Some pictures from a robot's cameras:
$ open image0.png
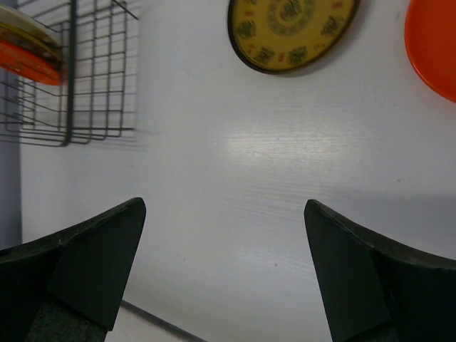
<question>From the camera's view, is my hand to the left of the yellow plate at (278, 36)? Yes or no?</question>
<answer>yes</answer>
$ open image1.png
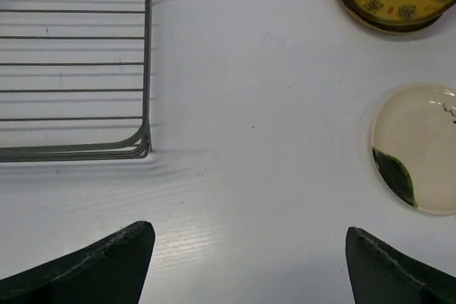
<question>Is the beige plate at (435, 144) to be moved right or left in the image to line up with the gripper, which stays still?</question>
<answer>left</answer>
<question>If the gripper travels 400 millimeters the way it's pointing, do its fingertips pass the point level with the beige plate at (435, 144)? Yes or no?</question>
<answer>yes</answer>
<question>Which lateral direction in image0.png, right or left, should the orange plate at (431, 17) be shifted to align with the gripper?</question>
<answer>left</answer>
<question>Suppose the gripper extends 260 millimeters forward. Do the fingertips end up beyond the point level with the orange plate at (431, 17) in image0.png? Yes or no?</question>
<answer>yes</answer>
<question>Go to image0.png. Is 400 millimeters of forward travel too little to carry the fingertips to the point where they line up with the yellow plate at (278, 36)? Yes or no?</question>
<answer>no</answer>
